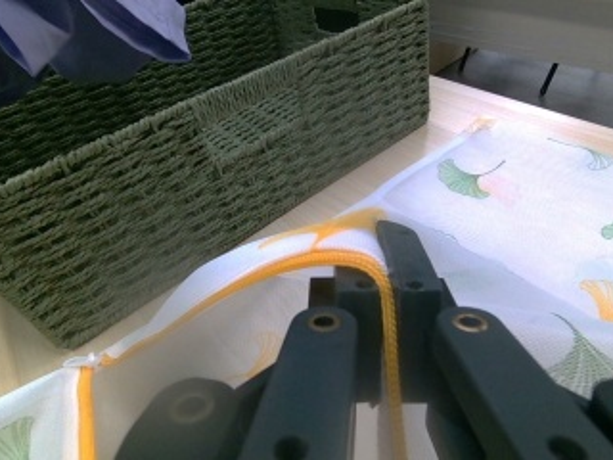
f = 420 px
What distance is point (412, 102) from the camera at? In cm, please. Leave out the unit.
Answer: 39
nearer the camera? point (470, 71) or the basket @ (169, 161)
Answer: basket @ (169, 161)
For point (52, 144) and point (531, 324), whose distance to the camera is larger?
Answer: point (52, 144)
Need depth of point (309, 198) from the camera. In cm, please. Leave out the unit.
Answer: 37
